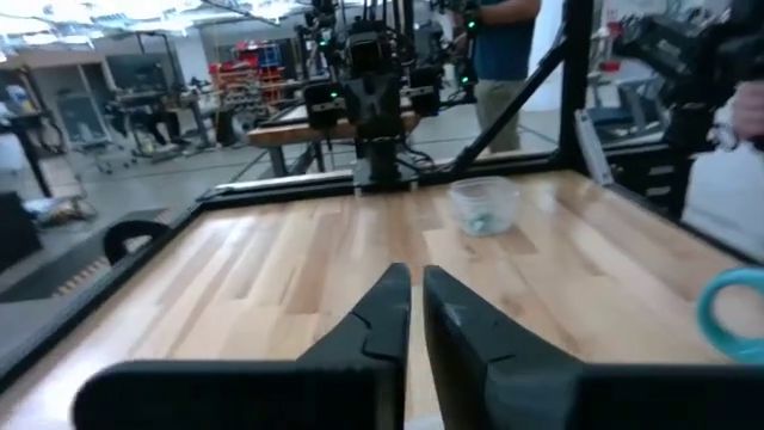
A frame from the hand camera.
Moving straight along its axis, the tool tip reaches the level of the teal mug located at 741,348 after 0.13 metres.
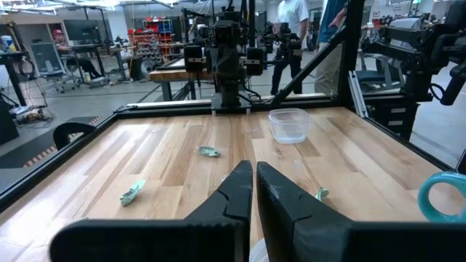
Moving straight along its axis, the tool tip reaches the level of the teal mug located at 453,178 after 0.12 metres.
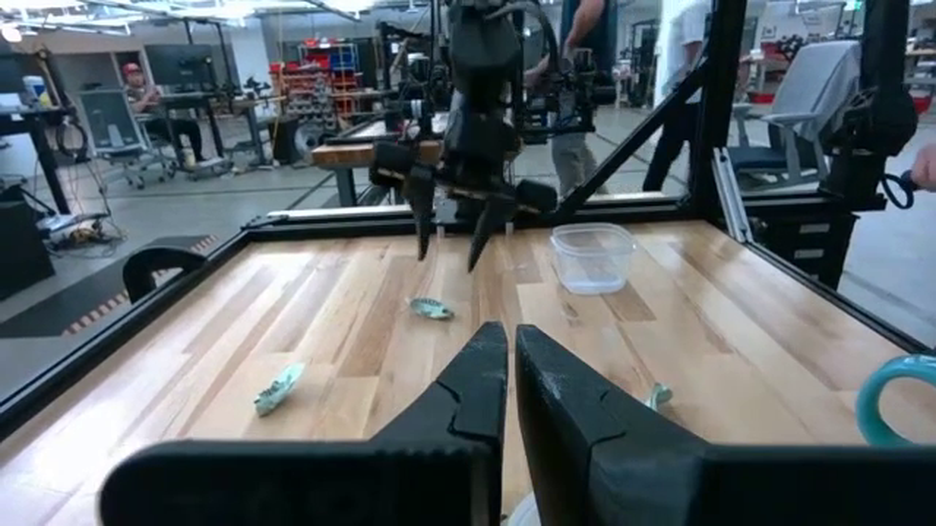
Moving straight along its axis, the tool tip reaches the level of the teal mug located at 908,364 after 0.13 metres.
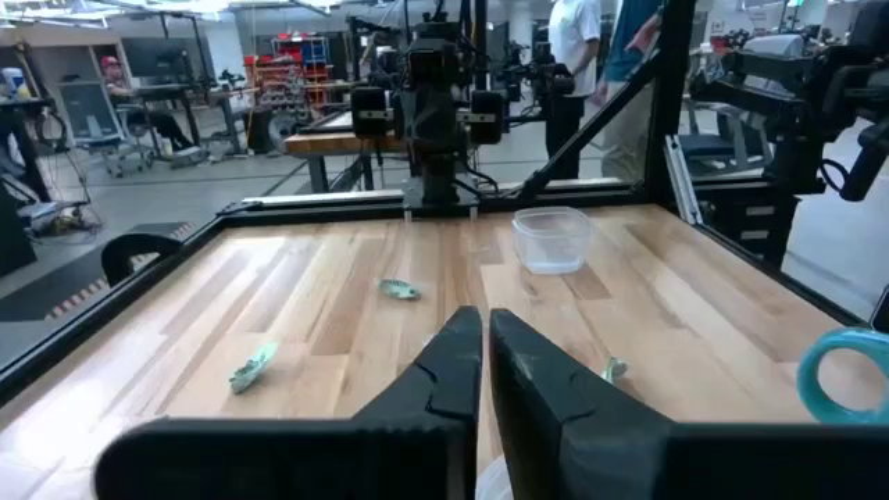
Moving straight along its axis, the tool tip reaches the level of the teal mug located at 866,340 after 0.12 metres.
